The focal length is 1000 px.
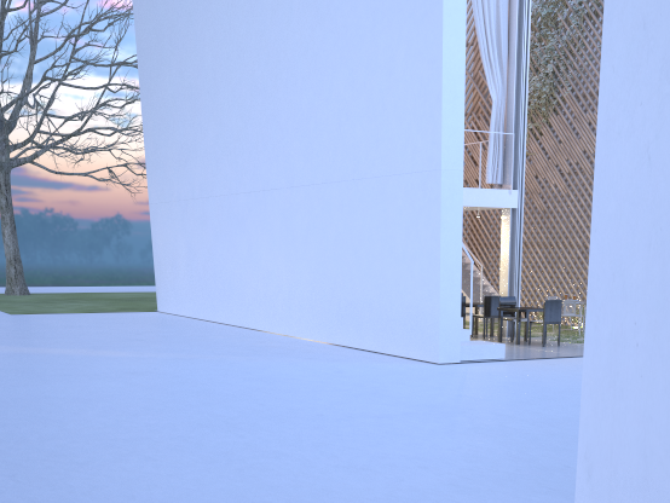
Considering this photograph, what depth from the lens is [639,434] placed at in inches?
116

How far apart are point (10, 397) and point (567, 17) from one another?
27.4ft

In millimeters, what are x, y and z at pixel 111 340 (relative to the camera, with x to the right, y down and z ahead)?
(-2128, 850, 10047)

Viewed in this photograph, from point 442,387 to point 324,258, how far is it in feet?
11.1

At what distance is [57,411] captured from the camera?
218 inches

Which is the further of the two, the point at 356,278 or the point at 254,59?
the point at 254,59

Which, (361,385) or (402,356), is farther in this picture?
(402,356)

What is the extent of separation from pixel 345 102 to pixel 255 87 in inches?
79.5

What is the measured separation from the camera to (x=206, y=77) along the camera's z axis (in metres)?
12.4

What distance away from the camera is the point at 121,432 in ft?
16.0

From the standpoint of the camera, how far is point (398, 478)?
3.78 m

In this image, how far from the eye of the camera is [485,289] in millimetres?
13315

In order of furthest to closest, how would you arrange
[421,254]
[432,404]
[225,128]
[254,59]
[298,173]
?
1. [225,128]
2. [254,59]
3. [298,173]
4. [421,254]
5. [432,404]

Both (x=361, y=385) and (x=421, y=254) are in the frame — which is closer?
(x=361, y=385)

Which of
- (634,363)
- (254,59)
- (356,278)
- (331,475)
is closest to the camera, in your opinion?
(634,363)

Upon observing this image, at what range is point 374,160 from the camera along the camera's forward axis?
881 cm

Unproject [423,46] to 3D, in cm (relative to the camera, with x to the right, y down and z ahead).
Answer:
(66, -138, 810)

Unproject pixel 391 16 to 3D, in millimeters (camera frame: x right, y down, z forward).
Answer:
(453, -1653, 8541)

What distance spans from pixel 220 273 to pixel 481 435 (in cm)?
787

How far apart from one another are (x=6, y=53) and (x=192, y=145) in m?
6.50

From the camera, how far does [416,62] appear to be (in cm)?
819

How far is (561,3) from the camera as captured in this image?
41.1 feet

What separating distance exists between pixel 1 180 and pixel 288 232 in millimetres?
10782
